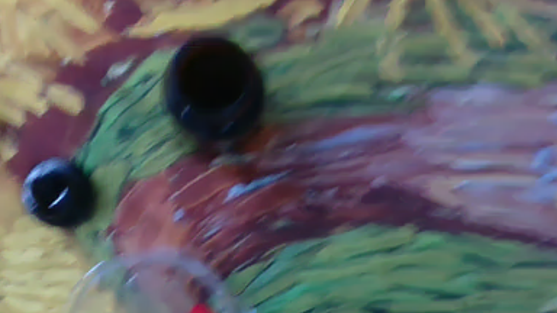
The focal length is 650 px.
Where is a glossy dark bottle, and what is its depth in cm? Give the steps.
Location: (213, 83)
Opposite edges: (213, 38), (213, 141)
Span in the image = 141 − 38 = 103 px
True span ≈ 5.4 cm
Depth = focal length × true span ÷ span in the image = 650 × 5.4 ÷ 103 = 34.1 cm
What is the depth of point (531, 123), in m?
0.403
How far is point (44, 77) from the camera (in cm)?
41.1
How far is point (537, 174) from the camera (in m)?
0.404
